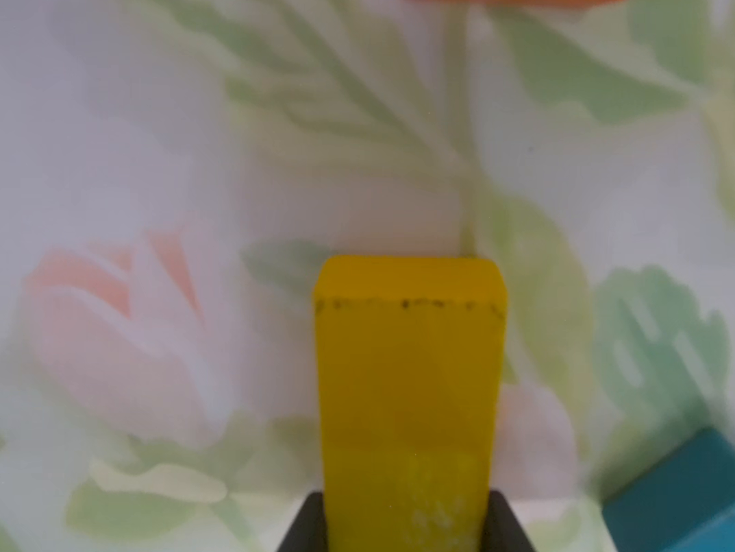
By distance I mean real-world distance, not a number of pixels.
Distance of pixel column 465, row 299 relative to pixel column 222, row 476? Reply in plain English.
=> Straight line: 7.2cm.
Distance of pixel column 258, row 0 from the lens? Reply in plain English.
=> Close to 6.6cm.
Which is the closer of the two, pixel column 608, row 20 or pixel column 222, row 476? Reply in plain English.
=> Pretty sure it's pixel column 608, row 20.
What is the distance between the camera and pixel column 531, row 384? Reply in plain English.
=> 9.1cm, roughly.
Let me know the depth of pixel column 554, row 335. Reply in plain English.
=> About 8.6cm.
Estimate the distance between the camera and pixel column 465, row 299. Reply in plain English.
=> The depth is 6.7cm.
How far back from the lens is pixel column 298, row 90? Reply in plain English.
=> Its depth is about 7.1cm.
Give me the direct distance from pixel column 531, row 384 to pixel column 554, row 335. Reply in plain English.
=> Looks like 1.1cm.
